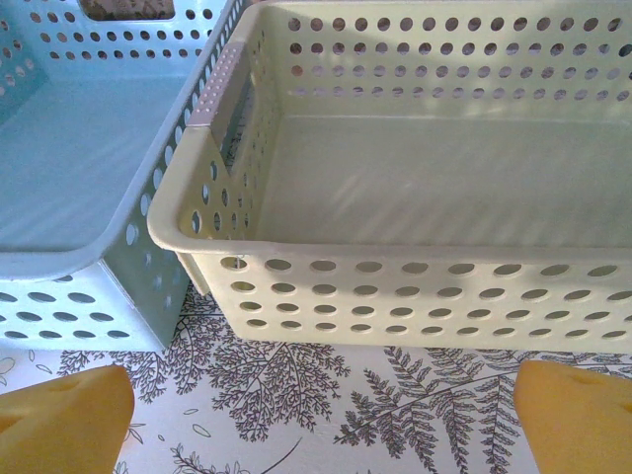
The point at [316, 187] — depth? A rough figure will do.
about 25 cm

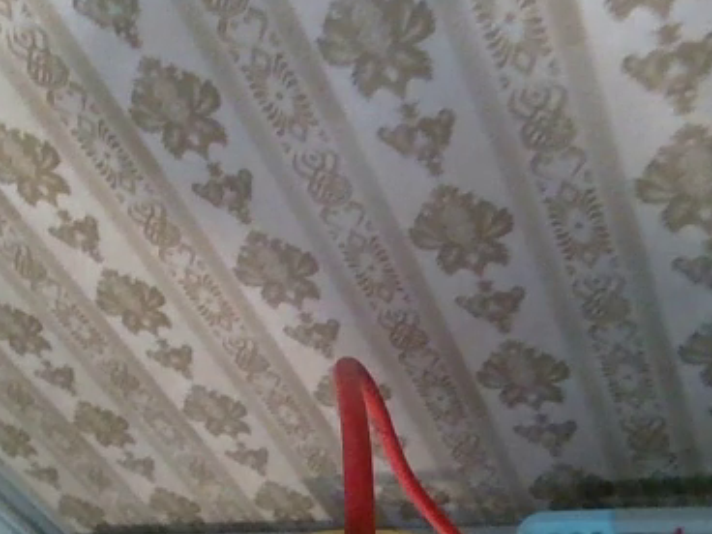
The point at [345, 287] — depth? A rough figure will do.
about 54 cm

